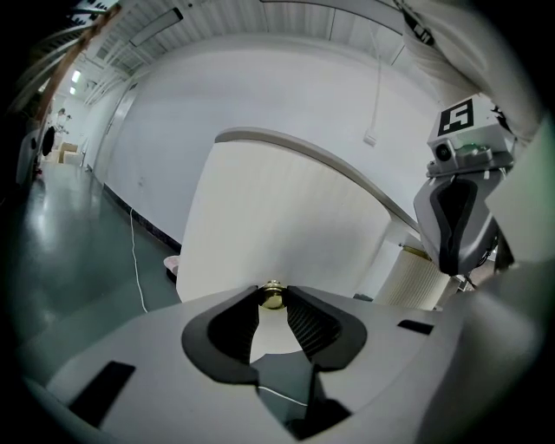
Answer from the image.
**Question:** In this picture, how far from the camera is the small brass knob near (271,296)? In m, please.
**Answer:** 0.100m

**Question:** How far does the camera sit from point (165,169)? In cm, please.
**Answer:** 88.1cm

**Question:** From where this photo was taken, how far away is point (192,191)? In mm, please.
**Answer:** 863mm

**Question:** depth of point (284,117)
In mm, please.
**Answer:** 761mm

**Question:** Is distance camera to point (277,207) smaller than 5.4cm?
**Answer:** No

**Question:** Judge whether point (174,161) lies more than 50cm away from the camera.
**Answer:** Yes

